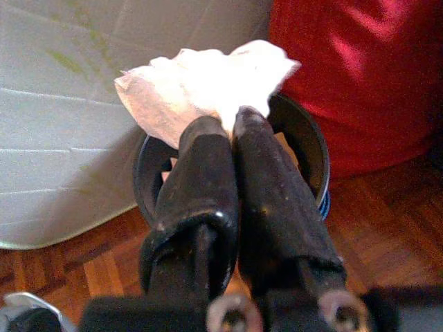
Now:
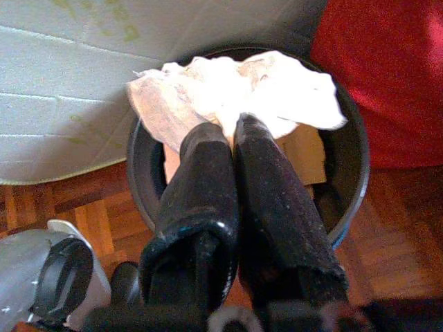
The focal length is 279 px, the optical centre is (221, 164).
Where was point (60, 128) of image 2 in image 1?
[72, 179]
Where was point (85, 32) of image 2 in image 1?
[94, 90]
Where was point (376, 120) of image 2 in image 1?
[329, 125]
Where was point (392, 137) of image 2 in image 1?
[348, 138]
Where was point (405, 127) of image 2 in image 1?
[353, 127]
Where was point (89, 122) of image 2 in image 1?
[97, 170]
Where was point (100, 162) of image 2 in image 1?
[105, 215]
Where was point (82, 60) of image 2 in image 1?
[92, 113]
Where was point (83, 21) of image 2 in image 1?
[93, 82]
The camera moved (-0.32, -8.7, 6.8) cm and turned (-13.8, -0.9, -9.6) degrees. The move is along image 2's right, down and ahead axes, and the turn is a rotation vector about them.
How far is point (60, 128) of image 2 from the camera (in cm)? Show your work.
Match in image 1: (72, 179)
Lens distortion: small
Without the rotation = (72, 179) rotated by (13.8, 0.9, 9.6) degrees = (79, 86)
Shift in y = 86 − 128 = -42 px
Pixels from centre = 86 − 164 = -78 px
Depth = (focal length × move down − pixels from centre × move ahead) ÷ shift = (279 × (-8.7) − (-78) × 6.8) ÷ (-42) = (-2427.3 − (-530.4)) ÷ (-42) = -1896.9 ÷ (-42) = 45.2 cm
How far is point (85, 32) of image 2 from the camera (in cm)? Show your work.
Match in image 1: (94, 90)
Lens distortion: small
Without the rotation = (94, 90) rotated by (13.8, 0.9, 9.6) degrees = (107, -10)
Shift in y = -10 − 32 = -42 px
Pixels from centre = -10 − 164 = -174 px
Depth = (focal length × move down − pixels from centre × move ahead) ÷ shift = (279 × (-8.7) − (-174) × 6.8) ÷ (-42) = (-2427.3 − (-1183.2)) ÷ (-42) = -1244.1 ÷ (-42) = 29.6 cm
